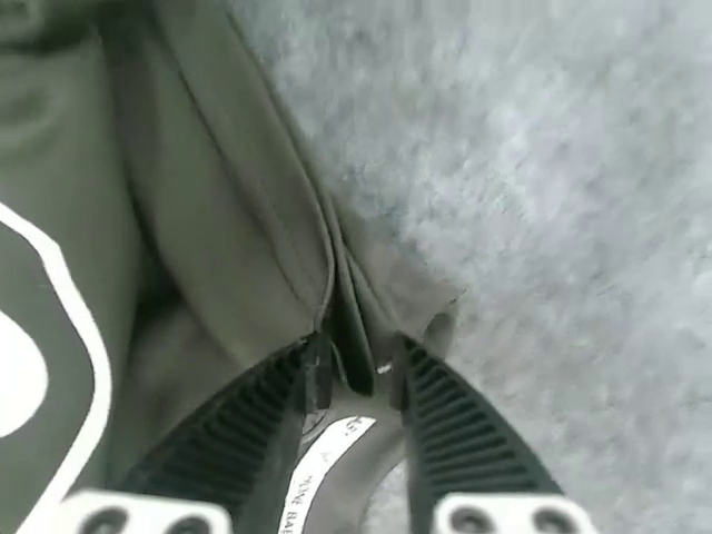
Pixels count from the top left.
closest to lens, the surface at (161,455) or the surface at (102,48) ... The surface at (161,455)
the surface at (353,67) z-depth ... 155 millimetres
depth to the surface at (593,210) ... 162 millimetres
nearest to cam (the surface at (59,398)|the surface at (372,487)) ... The surface at (59,398)
